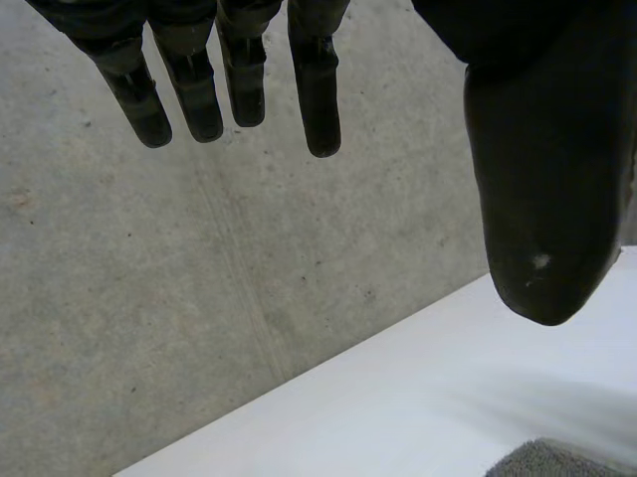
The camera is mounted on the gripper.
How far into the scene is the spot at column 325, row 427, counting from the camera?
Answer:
Depth: 48.4cm.
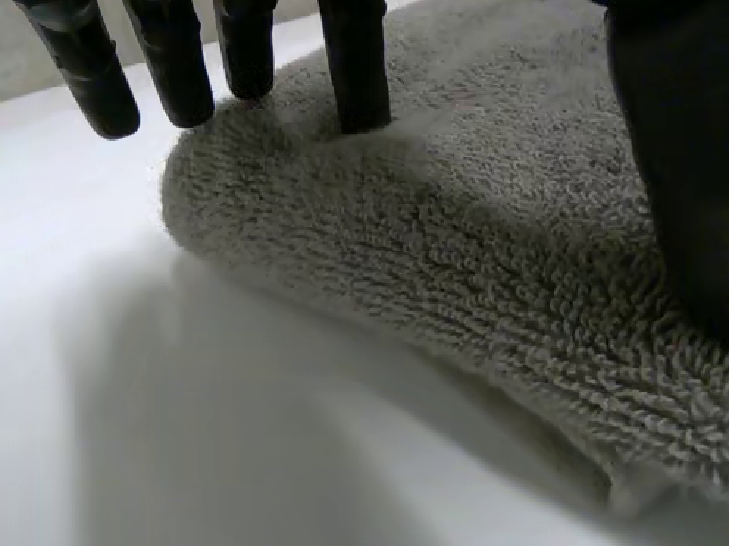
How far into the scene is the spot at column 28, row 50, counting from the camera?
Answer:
Depth: 55.9cm.
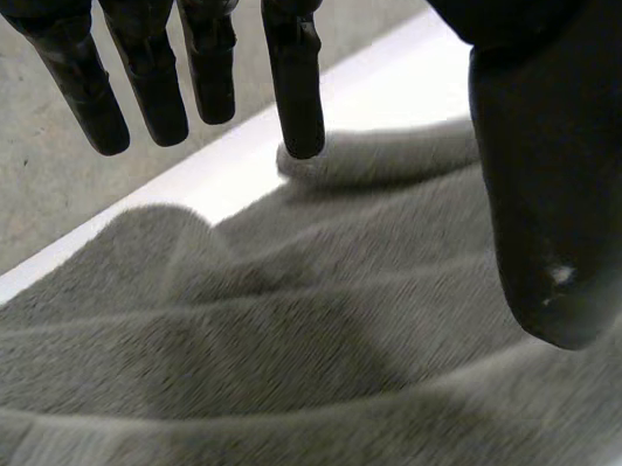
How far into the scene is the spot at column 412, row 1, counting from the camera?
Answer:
Depth: 83.3cm.
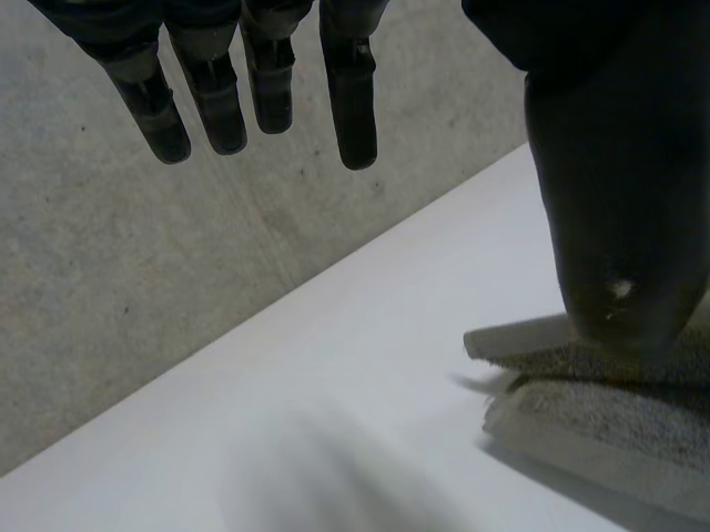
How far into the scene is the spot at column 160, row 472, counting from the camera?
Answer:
Depth: 38.1cm.
